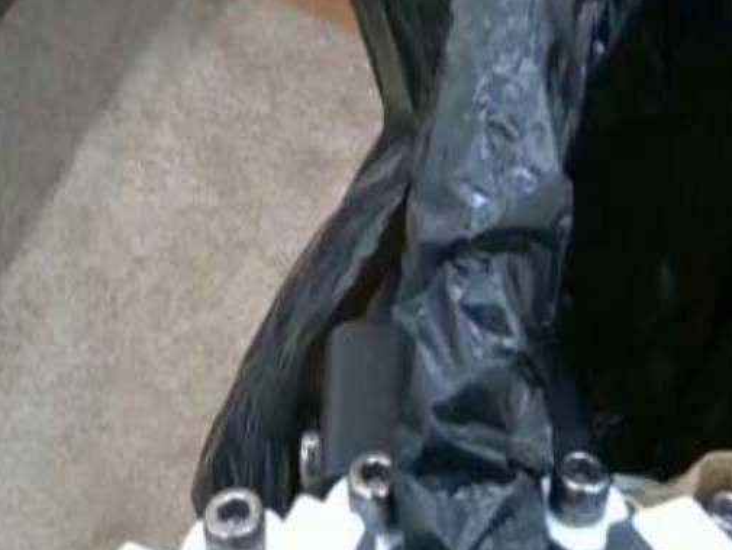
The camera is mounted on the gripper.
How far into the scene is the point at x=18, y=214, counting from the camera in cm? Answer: 72.9
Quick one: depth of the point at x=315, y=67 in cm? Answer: 97.1
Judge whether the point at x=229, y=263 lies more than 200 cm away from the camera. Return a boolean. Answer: False
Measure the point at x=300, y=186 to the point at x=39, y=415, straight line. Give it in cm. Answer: 35.4
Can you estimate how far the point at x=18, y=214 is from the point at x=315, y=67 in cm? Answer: 41.1
